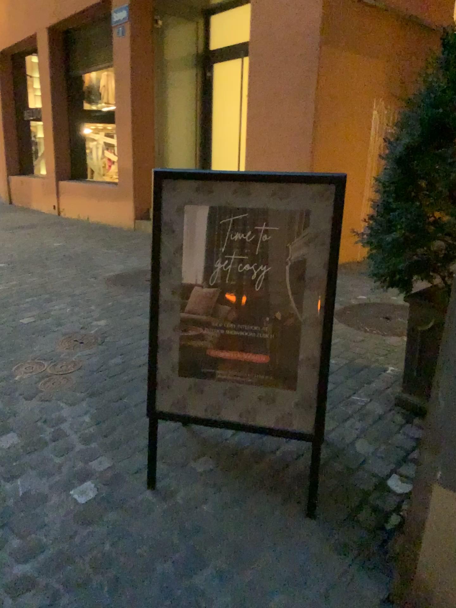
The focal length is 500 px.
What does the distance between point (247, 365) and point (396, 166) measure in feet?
3.66

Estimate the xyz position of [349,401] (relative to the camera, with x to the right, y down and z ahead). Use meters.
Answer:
(0.59, 0.51, 2.44)

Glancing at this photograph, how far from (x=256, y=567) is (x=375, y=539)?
41 centimetres

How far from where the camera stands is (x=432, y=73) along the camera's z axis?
2.07 metres

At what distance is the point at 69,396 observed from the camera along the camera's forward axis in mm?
2465

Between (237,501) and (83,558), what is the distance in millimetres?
541

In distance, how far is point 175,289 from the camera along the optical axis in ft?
5.74

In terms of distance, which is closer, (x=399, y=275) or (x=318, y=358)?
(x=318, y=358)

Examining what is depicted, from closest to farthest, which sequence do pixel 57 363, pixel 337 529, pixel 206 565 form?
pixel 206 565 → pixel 337 529 → pixel 57 363

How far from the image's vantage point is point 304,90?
15.3 feet

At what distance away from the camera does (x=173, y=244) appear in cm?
173

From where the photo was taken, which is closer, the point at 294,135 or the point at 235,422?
the point at 235,422

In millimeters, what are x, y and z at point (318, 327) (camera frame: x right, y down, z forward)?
(299, 100, 1648)

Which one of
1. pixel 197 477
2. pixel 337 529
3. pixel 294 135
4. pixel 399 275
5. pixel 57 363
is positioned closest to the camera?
pixel 337 529

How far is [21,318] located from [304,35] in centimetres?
344

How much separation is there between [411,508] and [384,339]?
6.45ft

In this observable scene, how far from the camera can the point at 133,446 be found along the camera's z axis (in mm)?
2086

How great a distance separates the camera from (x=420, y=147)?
2.06 m

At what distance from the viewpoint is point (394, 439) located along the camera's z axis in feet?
7.05

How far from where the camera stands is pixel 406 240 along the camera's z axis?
212 cm

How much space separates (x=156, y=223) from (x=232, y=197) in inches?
11.3

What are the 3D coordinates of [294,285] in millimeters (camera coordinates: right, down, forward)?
(222, -40, 1650)

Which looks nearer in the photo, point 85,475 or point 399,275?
point 85,475
